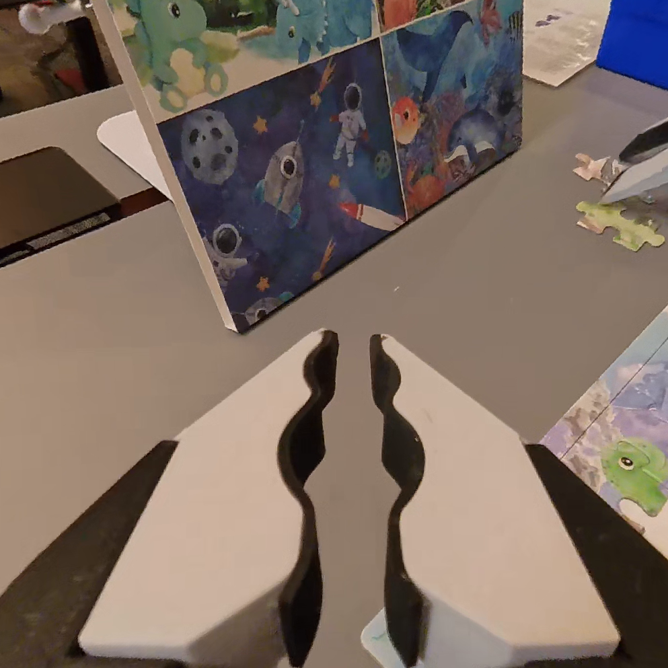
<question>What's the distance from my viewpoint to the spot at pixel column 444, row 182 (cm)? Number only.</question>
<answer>39.9</answer>
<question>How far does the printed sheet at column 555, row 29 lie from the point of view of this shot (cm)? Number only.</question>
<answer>63.7</answer>
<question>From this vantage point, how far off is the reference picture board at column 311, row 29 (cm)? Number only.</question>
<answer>29.2</answer>
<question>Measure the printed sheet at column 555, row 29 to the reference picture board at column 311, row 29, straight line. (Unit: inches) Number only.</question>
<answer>18.5</answer>
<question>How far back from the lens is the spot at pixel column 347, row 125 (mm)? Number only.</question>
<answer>324</answer>
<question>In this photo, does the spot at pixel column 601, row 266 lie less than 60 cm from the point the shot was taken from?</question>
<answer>Yep.</answer>
